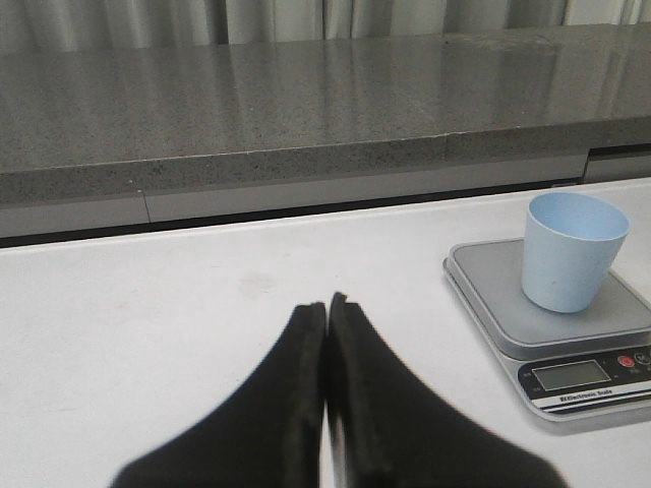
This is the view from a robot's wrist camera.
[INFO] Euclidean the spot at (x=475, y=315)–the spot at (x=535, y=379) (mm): 79
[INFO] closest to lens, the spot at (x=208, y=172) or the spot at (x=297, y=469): spot at (x=297, y=469)
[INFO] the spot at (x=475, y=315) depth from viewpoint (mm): 451
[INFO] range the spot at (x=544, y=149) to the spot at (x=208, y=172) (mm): 431
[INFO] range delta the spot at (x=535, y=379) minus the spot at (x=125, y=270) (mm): -161
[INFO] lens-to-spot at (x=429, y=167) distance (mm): 646
